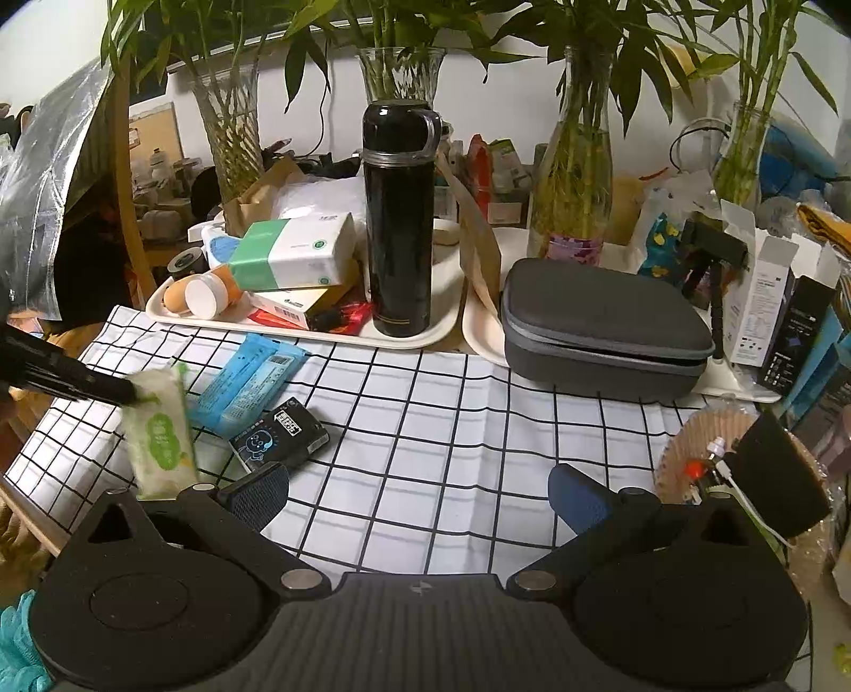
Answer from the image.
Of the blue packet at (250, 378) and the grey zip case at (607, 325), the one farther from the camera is the blue packet.
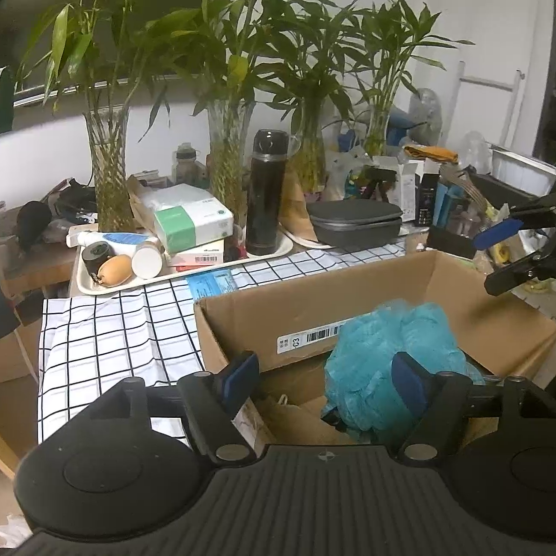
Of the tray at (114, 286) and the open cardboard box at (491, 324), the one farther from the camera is the tray.
